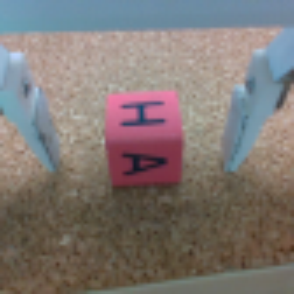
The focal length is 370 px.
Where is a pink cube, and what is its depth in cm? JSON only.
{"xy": [148, 141], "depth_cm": 16.5}
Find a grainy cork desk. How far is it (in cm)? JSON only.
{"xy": [148, 236], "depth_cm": 16.9}
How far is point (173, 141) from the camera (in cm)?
16.5
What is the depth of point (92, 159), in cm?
20.1
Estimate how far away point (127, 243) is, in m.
0.167
